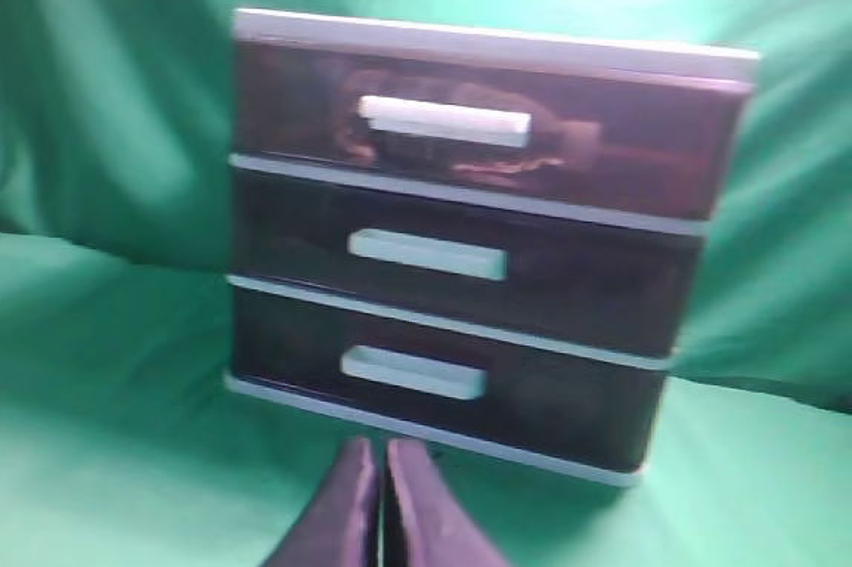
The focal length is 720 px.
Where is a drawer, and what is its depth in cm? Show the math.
Location: (615, 130)
Opposite edges: (237, 96), (731, 136)
Span in the image = √((731 − 237)² + (136 − 96)²) = 496 px
True span ≈ 30.6 cm
Distance from the camera = focal length × true span ÷ span in the image = 720 × 30.6 ÷ 496 = 44.4 cm
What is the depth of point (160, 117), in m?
0.755
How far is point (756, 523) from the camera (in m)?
0.466
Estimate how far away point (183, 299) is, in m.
0.745
